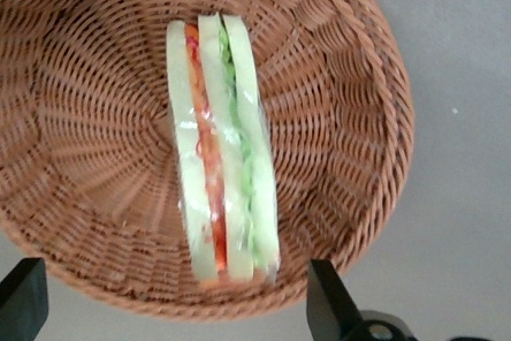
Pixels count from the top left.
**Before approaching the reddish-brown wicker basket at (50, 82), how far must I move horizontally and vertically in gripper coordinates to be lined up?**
103 millimeters left, 54 millimeters up.

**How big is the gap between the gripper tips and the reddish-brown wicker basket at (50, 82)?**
~202 millimeters.

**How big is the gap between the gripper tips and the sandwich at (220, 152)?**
~84 millimeters.

